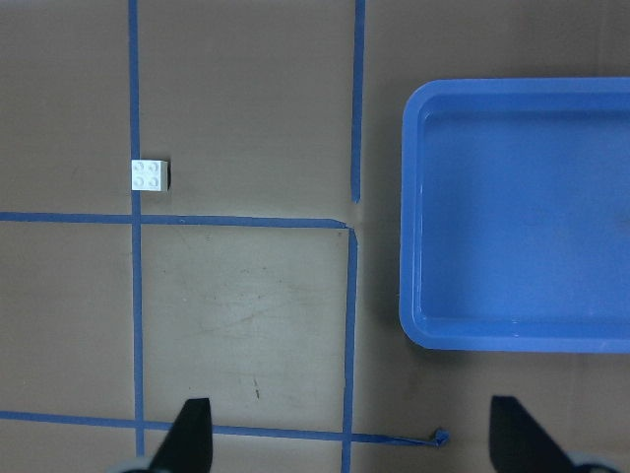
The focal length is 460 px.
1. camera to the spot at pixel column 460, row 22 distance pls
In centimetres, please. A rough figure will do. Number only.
46
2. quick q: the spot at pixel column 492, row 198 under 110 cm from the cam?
yep
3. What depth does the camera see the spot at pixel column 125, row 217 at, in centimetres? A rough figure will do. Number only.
51
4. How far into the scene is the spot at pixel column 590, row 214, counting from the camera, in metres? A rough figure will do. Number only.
0.47
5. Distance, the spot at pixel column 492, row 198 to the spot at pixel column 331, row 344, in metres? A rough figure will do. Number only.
0.23
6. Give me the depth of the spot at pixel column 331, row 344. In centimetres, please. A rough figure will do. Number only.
50
